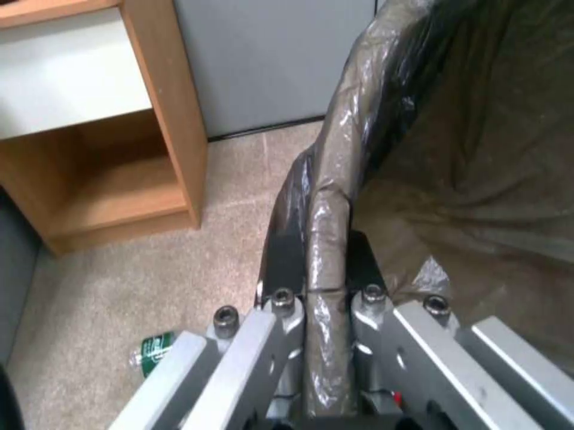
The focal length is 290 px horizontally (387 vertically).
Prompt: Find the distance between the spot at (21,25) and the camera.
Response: I'd estimate 18 in.

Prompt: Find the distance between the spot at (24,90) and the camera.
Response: I'd estimate 21 in.

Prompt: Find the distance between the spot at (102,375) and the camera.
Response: I'd estimate 24 in.

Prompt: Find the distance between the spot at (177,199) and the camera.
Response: I'd estimate 31 in.

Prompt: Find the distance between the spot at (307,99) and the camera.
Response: I'd estimate 39 in.

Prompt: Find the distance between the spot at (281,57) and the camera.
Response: I'd estimate 35 in.

